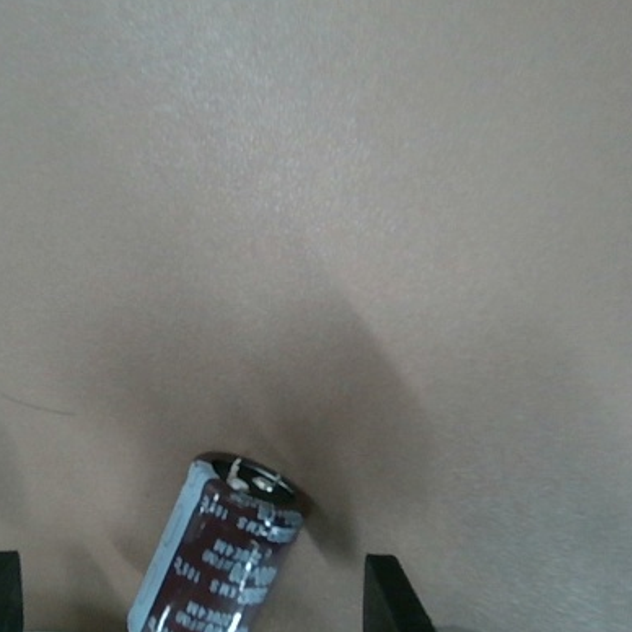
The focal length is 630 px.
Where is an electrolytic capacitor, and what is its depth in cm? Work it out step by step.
Position in the image: (235, 522)
Opposite edges: (158, 544), (266, 590)
Size in the image = √((266 - 158)² + (590 - 544)²) = 117 px
Physical size ≈ 2.8 cm
Depth = focal length · physical size / size in the image = 630 · 2.8 / 117 = 15.1 cm
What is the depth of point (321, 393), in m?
0.161
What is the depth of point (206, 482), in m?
0.144
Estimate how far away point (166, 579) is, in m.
0.146
